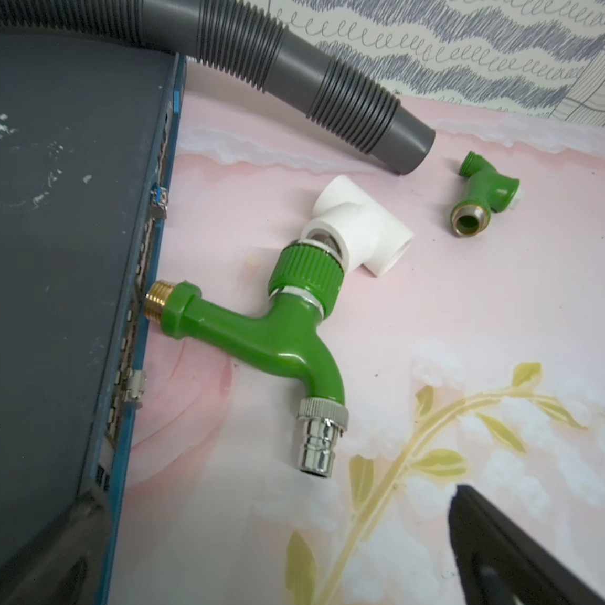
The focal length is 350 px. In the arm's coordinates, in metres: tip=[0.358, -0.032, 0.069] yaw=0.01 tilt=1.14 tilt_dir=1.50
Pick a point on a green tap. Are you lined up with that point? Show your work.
Green tap: at (490, 189)
Going straight down, the gripper lands at: (254, 539)
Offset right in the image ≈ 0.183 m
Offset up in the image ≈ 0.231 m
Image right, in the arm's axes = (cos(yaw), sin(yaw)) = (cos(0.01), sin(0.01)) = (1.000, 0.010)
Image up, in the arm's axes = (-sin(yaw), cos(yaw)) = (-0.010, 1.000)
Move = offset right × image right + offset up × image up = 0.183 × (1.000, 0.010) + 0.231 × (-0.010, 1.000) = (0.181, 0.233) m
Goal = tip + move = (0.358, -0.032) + (0.181, 0.233) = (0.539, 0.201) m
Length of the move = √(0.181² + 0.233²) = 0.295 m
Lined up (within 0.02 m)? 0.295 ≥ 0.02, so no
